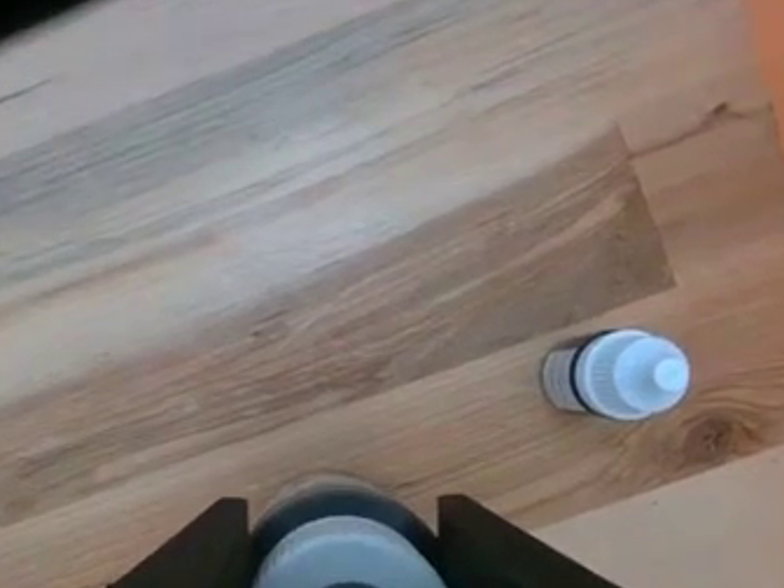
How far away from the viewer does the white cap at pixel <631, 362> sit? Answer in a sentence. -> I'd say 14.0 cm.
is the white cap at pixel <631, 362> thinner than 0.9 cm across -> nope
